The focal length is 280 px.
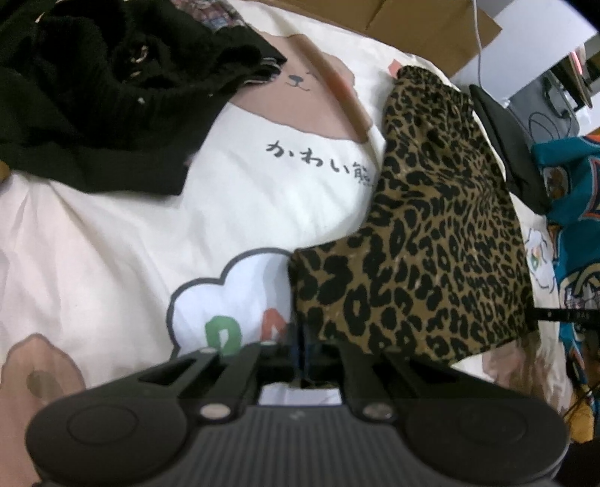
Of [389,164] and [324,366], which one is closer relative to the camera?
[324,366]

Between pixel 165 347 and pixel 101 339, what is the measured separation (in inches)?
1.64

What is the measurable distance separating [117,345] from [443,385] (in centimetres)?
16.4

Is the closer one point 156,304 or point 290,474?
point 290,474

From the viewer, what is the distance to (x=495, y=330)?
0.244m

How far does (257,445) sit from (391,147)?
270 mm

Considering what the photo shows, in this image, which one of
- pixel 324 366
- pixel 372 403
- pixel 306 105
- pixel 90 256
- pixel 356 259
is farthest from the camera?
pixel 306 105

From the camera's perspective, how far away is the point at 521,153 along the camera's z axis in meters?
0.431

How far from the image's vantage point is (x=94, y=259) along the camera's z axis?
0.145 meters

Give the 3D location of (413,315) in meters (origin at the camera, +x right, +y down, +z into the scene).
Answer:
(0.094, 0.038, 0.204)

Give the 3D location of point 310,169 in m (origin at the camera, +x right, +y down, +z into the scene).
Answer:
(0.015, -0.082, 0.226)

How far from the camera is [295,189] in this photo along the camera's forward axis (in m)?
0.215

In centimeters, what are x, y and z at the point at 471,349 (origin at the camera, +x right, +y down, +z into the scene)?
(16.5, 7.6, 21.3)

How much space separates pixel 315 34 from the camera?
1.005 ft

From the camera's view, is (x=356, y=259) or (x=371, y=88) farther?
(x=371, y=88)

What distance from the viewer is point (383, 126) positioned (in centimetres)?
26.9

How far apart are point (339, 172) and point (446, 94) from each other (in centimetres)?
25.6

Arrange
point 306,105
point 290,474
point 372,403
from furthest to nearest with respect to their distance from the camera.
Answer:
point 306,105 → point 372,403 → point 290,474

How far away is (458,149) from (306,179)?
0.812 ft

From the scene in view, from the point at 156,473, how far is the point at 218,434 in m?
0.018

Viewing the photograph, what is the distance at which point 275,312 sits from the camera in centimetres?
18.3

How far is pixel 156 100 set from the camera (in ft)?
0.440

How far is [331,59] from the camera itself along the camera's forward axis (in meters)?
0.292
